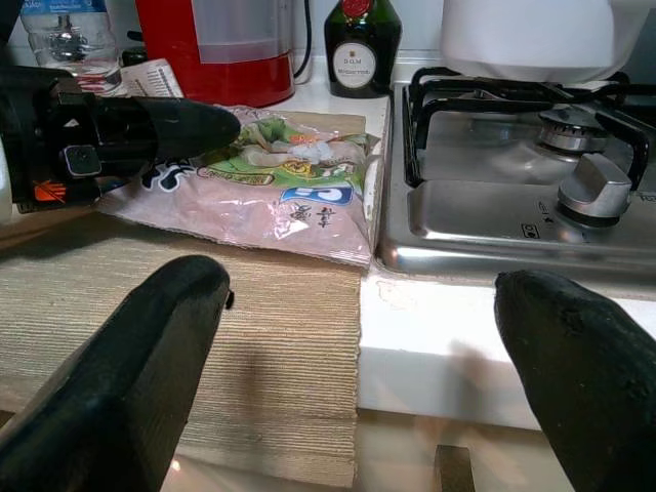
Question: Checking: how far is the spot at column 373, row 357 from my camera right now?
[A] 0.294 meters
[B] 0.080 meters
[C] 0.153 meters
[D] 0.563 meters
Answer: C

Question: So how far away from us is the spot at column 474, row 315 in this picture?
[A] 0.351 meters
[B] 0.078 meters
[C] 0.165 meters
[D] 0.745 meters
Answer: C

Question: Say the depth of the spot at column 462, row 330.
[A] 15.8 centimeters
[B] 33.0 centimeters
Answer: A

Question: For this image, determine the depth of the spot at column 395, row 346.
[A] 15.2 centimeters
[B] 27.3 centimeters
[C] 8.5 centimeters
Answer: A

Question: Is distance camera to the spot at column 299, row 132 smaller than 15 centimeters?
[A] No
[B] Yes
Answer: A

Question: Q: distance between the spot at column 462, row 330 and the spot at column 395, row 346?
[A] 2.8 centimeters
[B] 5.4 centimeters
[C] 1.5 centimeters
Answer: A

